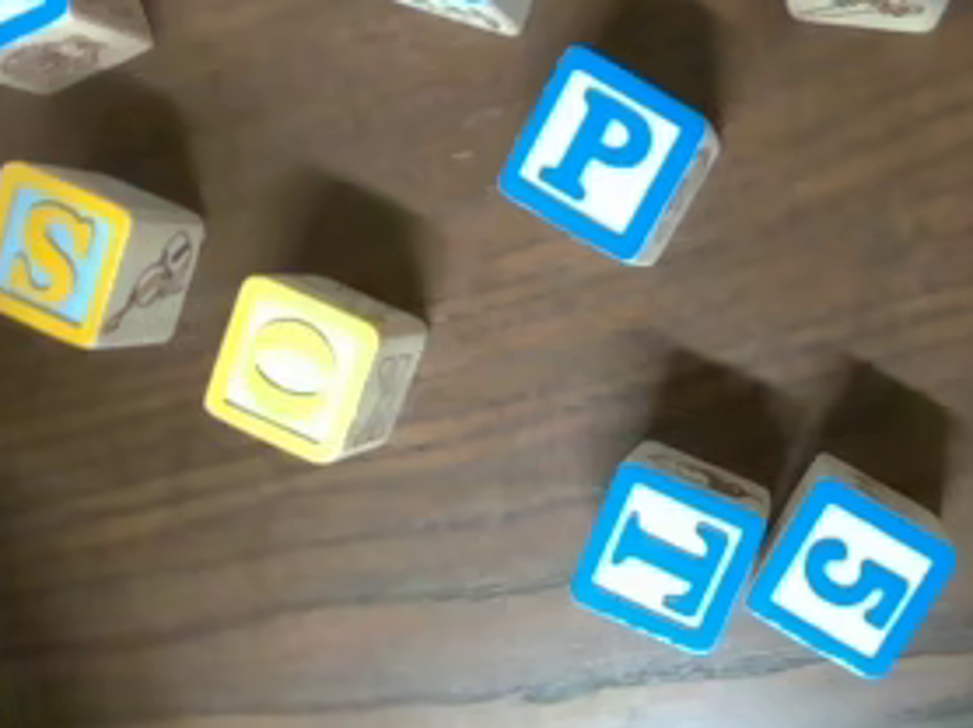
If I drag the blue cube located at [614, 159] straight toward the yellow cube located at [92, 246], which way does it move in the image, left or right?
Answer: Left
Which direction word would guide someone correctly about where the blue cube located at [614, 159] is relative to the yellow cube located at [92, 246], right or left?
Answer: Right
